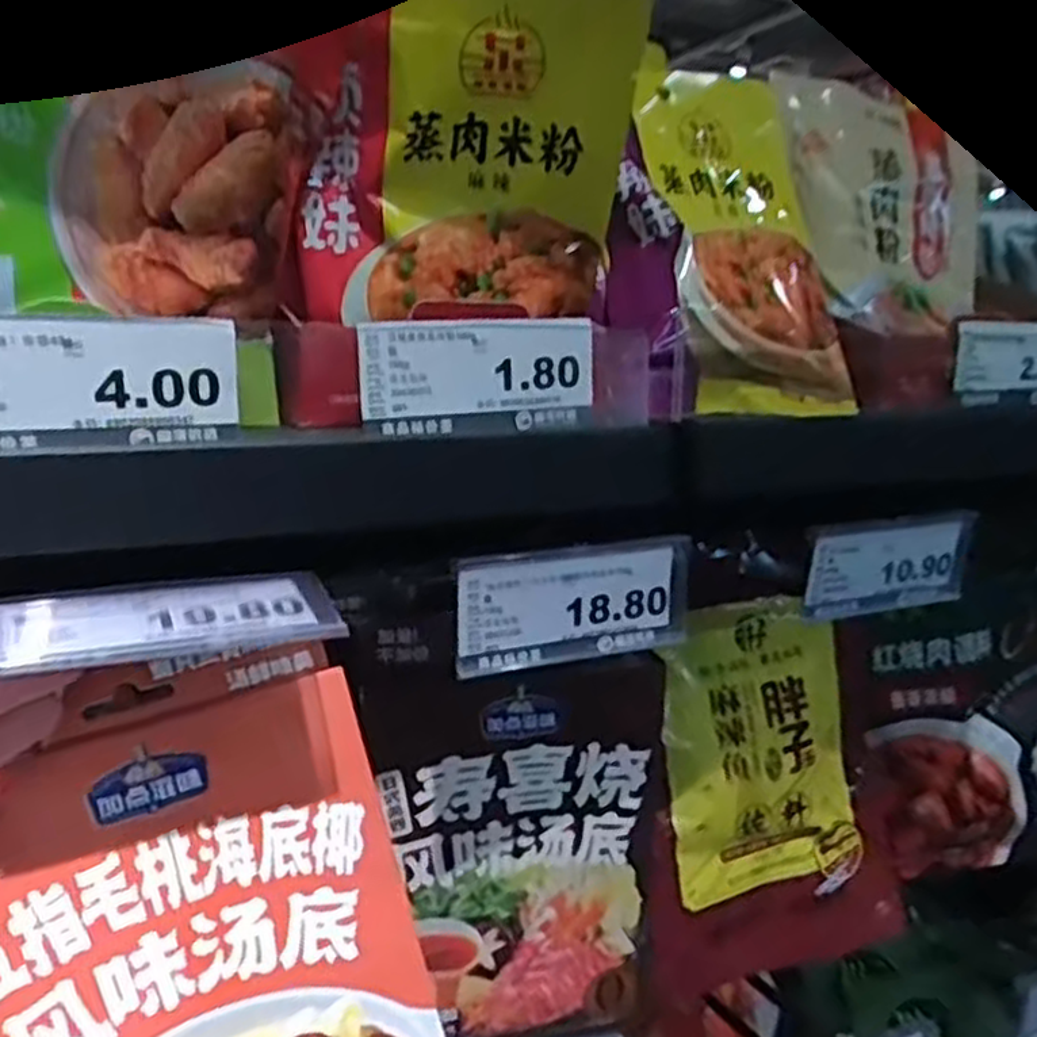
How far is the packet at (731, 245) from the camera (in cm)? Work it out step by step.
Opposite edges: (705, 73), (777, 416)
True span ≈ 16.4 cm
Span in the image = √((777 − 705)² + (416 − 73)²) = 350 px
Focal length ≈ 940 px
Depth = focal length × true span / span in the image = 940 × 16.4 / 350 = 44.0 cm
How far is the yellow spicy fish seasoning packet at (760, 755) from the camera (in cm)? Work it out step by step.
Opposite edges: (736, 603), (772, 884)
True span ≈ 16.1 cm
Span in the image = √((772 − 736)² + (884 − 603)²) = 283 px
Depth = focal length × true span / span in the image = 940 × 16.1 / 283 = 53.5 cm
